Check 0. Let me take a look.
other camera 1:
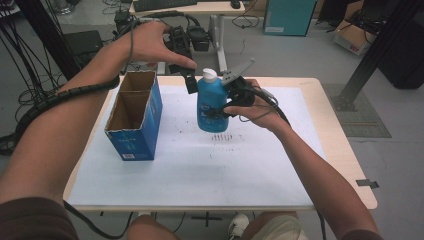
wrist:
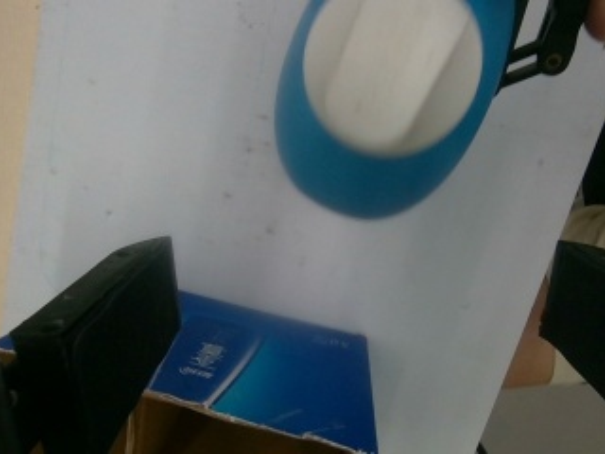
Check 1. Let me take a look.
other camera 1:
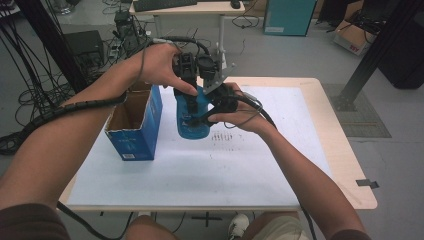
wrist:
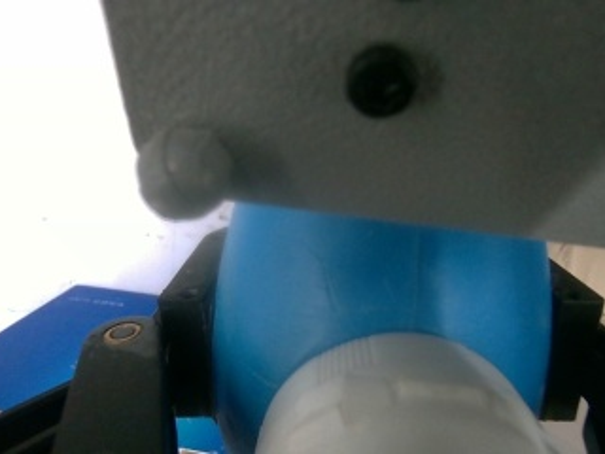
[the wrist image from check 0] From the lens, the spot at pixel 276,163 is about 37.8 centimetres away.
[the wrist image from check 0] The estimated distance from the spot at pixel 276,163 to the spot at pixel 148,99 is 13.1 centimetres.
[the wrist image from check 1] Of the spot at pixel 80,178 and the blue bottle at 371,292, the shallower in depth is the blue bottle at 371,292.
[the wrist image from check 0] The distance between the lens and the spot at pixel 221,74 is 36.8 centimetres.
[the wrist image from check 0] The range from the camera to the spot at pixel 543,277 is 37.8 centimetres.
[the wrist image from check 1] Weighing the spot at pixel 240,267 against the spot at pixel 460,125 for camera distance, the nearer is the spot at pixel 460,125.
